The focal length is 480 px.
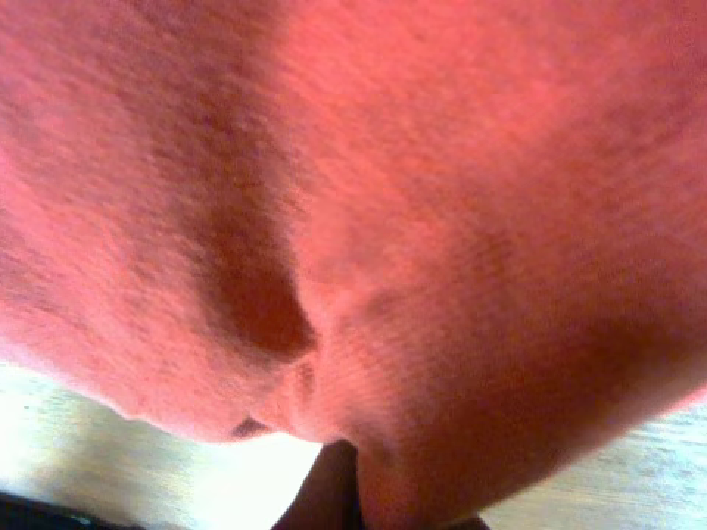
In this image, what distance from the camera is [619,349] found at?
72mm

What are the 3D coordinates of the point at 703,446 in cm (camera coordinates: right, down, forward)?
(7.8, 4.1, 10.2)

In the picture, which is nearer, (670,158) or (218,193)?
(670,158)

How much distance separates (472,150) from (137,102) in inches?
2.22

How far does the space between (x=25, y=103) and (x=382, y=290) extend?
0.073 metres

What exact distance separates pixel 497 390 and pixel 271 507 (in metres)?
0.160

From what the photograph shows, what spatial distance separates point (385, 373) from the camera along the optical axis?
0.275 ft

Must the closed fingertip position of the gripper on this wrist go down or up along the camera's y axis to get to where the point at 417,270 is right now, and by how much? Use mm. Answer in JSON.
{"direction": "up", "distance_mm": 34}

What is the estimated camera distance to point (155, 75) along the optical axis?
79 mm

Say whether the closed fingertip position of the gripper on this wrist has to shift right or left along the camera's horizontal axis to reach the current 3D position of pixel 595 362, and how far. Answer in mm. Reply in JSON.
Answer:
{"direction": "right", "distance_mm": 34}

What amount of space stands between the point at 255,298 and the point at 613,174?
0.066m

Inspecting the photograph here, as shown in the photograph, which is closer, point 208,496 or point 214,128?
point 214,128

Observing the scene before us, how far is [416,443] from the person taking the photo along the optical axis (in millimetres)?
79

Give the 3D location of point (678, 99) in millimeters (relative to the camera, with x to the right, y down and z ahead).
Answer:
(40, -21, 57)

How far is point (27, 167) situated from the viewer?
9.7cm

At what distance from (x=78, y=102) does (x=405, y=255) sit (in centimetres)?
6.3

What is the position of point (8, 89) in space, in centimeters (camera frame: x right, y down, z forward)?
(-6.2, -3.2, 8.8)

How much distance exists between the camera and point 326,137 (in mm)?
76

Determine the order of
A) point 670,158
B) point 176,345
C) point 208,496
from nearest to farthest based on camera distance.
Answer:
1. point 670,158
2. point 176,345
3. point 208,496

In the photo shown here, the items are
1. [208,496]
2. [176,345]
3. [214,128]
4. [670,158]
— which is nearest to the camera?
[670,158]

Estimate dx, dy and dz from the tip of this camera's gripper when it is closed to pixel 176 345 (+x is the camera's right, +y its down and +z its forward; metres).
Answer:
(-0.044, -0.017, 0.012)

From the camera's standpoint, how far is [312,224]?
8.4 centimetres

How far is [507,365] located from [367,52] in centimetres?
5.3

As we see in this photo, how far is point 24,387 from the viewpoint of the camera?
0.689 feet

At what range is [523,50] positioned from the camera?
6.0 centimetres

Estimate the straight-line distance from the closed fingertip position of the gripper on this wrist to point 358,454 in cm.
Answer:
1.6
